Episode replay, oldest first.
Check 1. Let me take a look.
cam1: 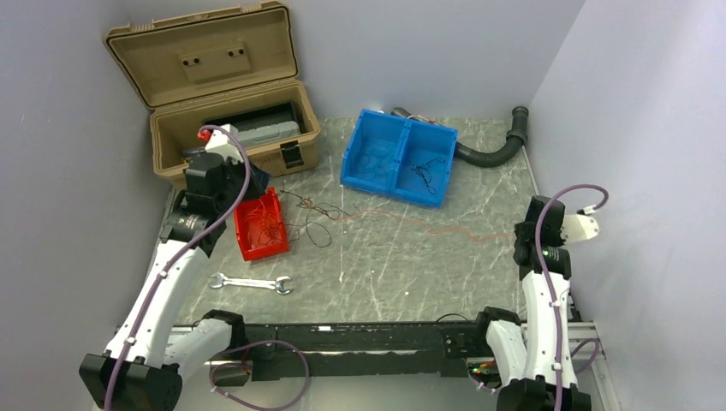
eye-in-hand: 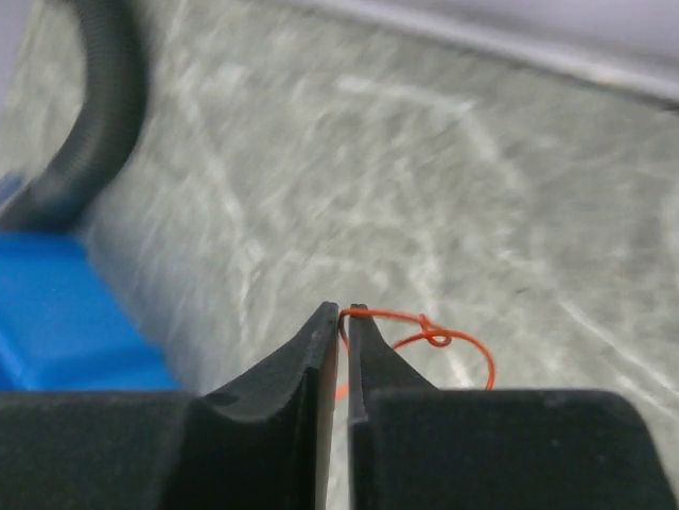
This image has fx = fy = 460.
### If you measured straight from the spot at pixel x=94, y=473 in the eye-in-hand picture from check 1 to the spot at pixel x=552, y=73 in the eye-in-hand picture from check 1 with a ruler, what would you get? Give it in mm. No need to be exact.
300 mm

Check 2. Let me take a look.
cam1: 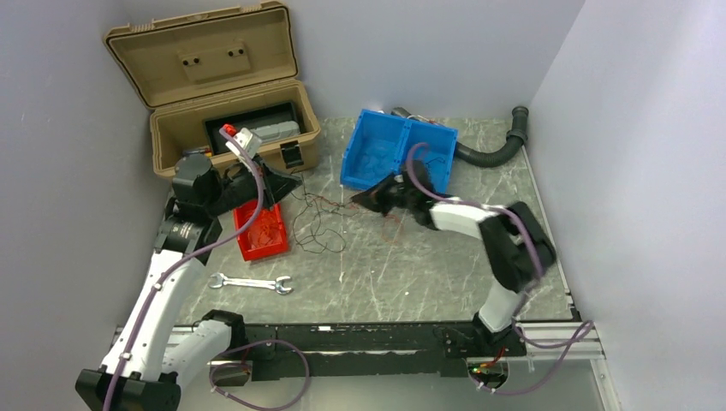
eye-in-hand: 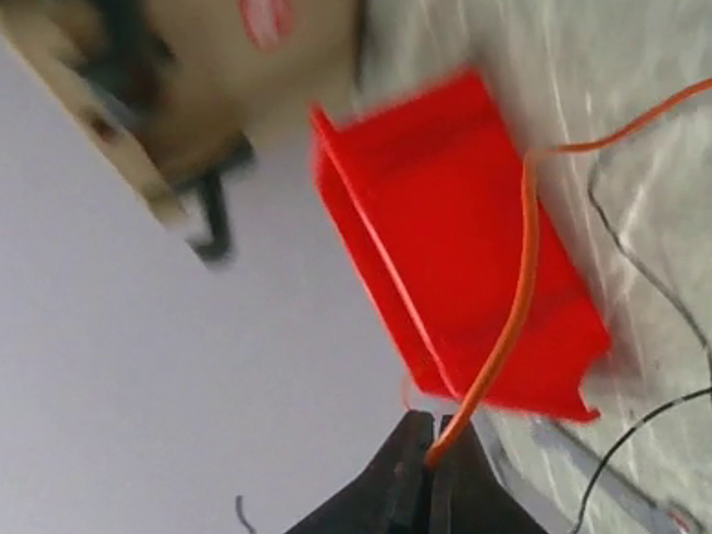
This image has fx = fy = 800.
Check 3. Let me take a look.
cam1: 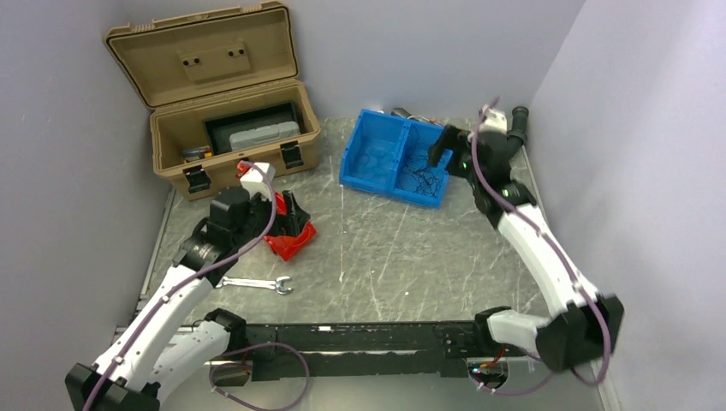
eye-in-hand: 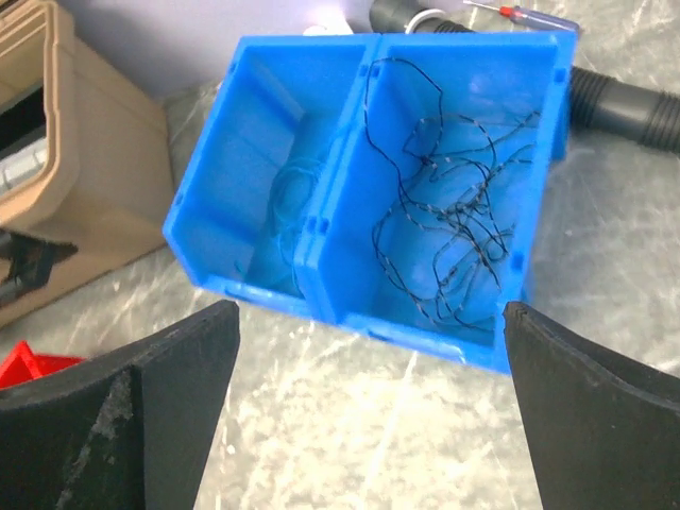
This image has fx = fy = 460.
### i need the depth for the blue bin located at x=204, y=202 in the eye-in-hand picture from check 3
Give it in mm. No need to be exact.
436 mm

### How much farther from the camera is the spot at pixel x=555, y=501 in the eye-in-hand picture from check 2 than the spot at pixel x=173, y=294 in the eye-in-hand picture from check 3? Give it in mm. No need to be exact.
100 mm

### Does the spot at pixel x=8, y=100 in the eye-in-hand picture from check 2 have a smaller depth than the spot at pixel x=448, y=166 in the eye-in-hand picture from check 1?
Nope

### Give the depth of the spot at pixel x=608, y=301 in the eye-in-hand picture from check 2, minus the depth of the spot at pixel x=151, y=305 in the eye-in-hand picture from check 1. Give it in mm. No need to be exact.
-65 mm

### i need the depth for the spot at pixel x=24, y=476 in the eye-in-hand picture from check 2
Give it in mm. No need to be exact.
709 mm

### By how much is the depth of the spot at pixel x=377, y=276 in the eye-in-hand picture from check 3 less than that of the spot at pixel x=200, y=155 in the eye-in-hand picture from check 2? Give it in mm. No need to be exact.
97 mm

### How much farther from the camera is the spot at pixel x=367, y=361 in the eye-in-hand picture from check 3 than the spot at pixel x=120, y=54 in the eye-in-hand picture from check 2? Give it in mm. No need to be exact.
148 mm

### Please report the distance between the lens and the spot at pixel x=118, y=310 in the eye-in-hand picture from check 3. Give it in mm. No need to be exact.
573 mm

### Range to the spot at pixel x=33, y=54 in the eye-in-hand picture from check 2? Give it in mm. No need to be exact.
324 mm

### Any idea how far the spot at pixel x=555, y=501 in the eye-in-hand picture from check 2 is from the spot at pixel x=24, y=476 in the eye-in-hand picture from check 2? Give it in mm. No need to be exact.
451 mm

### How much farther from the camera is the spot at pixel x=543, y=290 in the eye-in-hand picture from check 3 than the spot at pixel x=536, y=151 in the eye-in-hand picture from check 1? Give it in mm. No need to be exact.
101 mm

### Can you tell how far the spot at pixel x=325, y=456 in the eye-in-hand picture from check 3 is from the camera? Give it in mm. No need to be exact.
410 mm

